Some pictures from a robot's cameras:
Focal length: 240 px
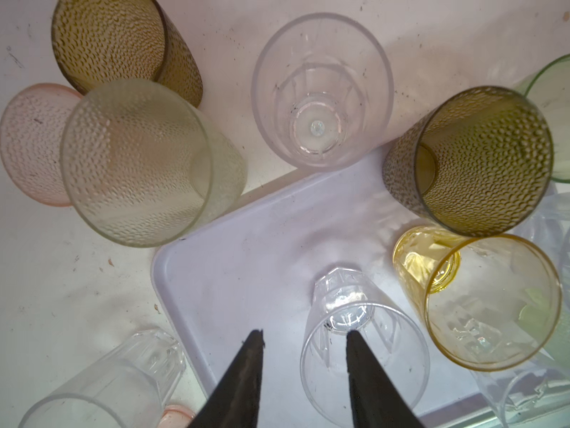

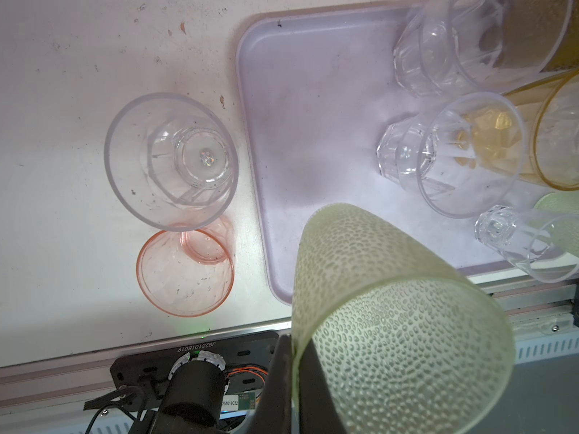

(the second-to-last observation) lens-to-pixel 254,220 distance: 24 cm
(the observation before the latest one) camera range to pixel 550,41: 20 cm
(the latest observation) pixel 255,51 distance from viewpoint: 22 cm
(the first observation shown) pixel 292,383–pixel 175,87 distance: 28 cm
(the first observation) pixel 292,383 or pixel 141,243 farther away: pixel 292,383
